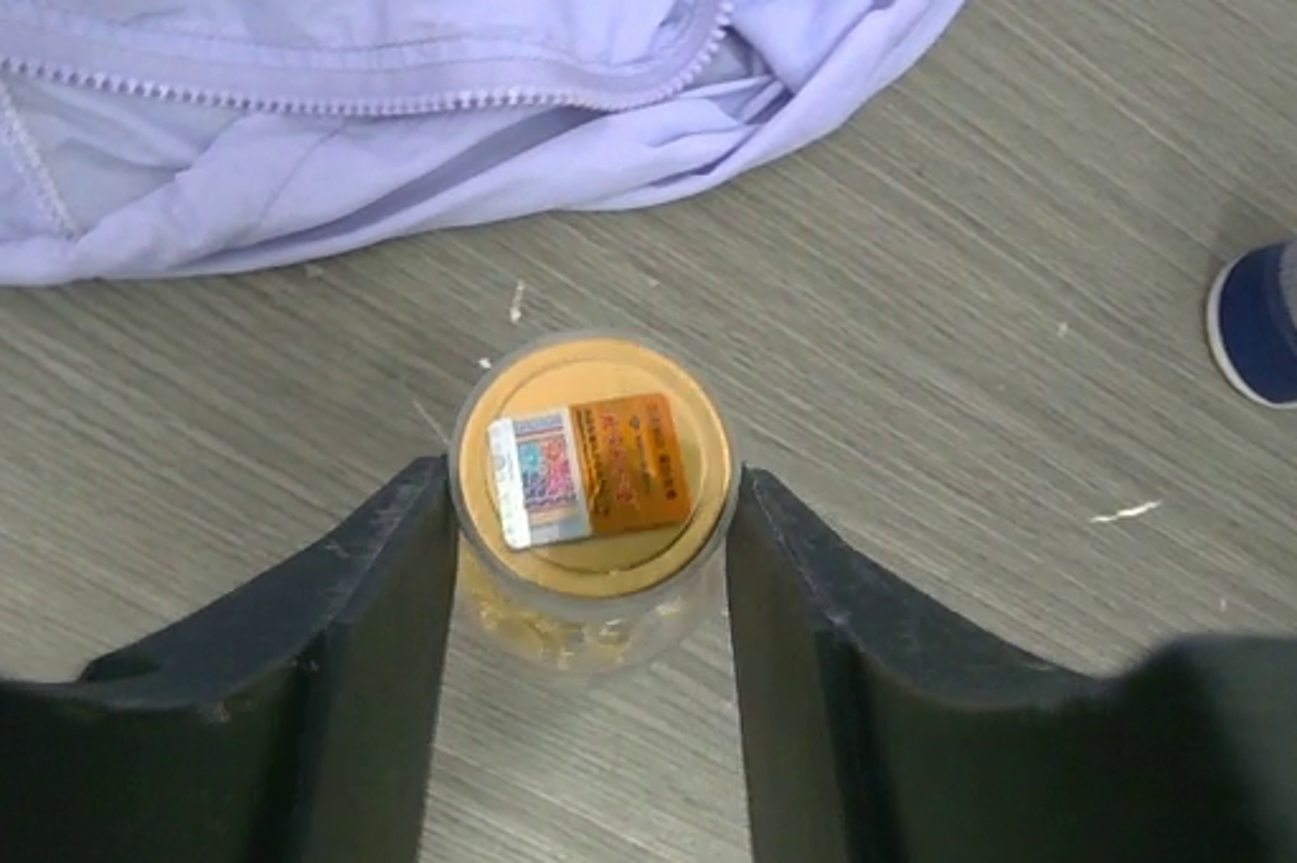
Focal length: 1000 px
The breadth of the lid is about 3.8 cm.
